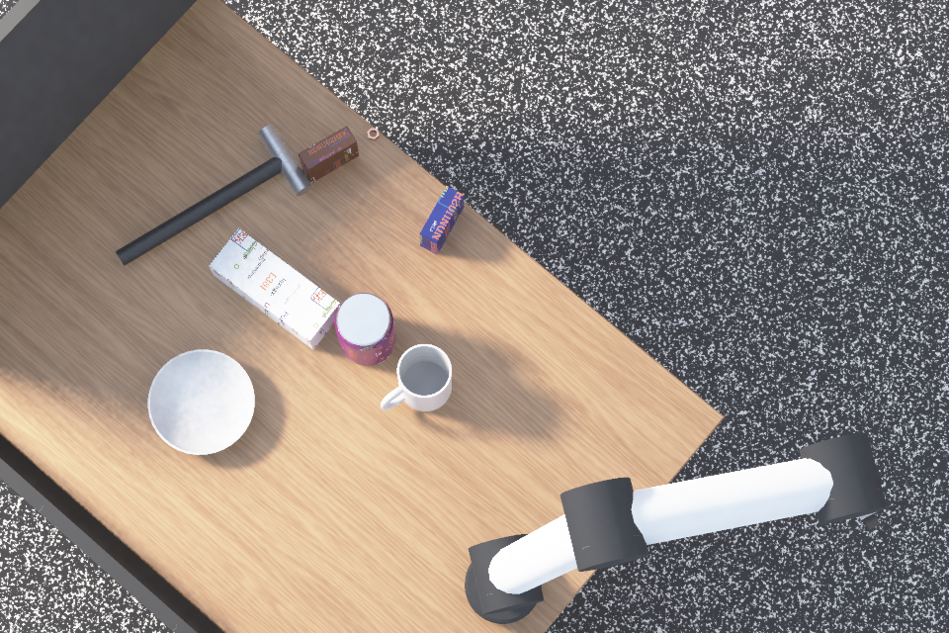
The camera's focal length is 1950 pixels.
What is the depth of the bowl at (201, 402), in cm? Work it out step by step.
Real span ~ 14.9 cm
Edges: (148, 402), (254, 402)
Span in the image = 254 - 148 = 106 px
Distance = focal length * real span / span in the image = 1950 * 14.9 / 106 = 274.1 cm
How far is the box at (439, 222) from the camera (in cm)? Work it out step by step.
Real span ~ 9.4 cm
Edges: (425, 249), (457, 192)
Span in the image = sqrt((457 - 425)**2 + (249 - 192)**2) = 65 px
Distance = focal length * real span / span in the image = 1950 * 9.4 / 65 = 282.0 cm
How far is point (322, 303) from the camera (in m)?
2.765
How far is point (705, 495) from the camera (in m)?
2.194
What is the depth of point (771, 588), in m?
3.574
